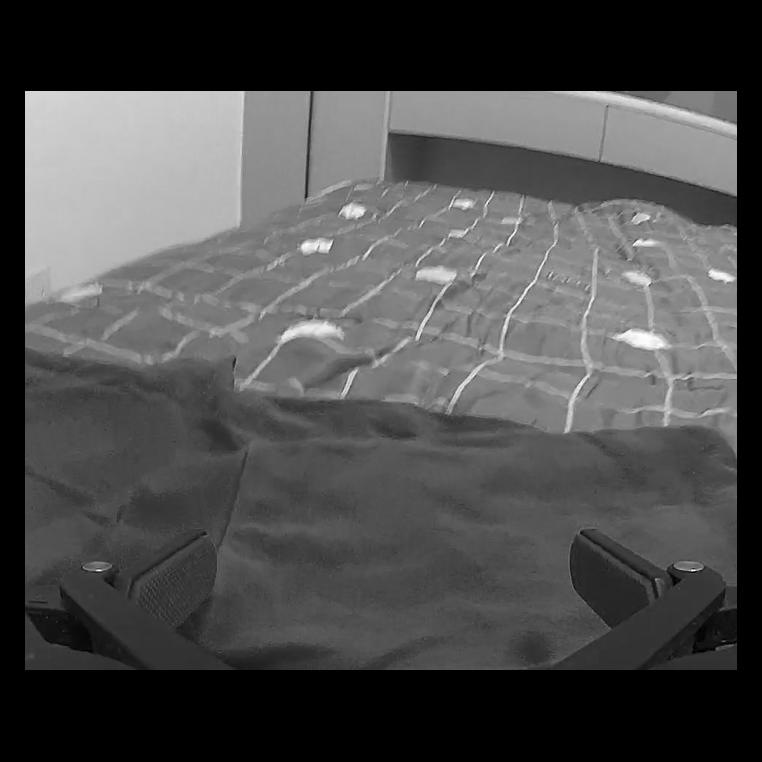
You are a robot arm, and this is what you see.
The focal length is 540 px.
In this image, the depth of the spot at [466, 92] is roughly 1543 mm.
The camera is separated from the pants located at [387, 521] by 198 mm.
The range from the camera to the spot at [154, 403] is 261 mm.
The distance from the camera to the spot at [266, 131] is 1781 mm.
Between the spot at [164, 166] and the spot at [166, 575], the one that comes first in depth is the spot at [166, 575].
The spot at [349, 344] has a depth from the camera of 381 mm.
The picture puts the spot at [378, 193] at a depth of 1048 mm.
